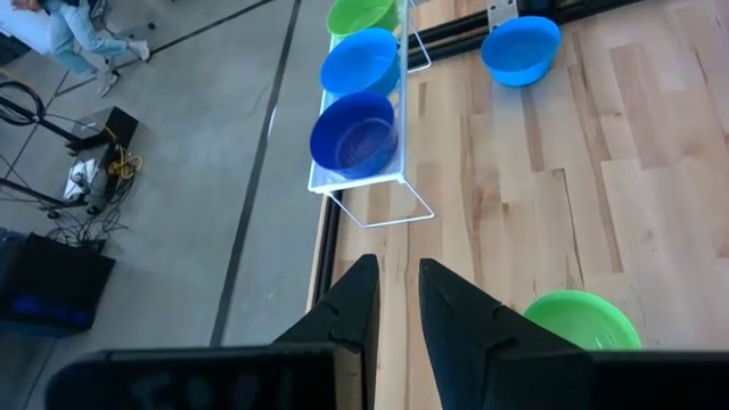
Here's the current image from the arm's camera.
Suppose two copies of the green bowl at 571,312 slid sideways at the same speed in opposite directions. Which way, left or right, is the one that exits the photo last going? Left
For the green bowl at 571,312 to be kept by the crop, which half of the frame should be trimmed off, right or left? Left
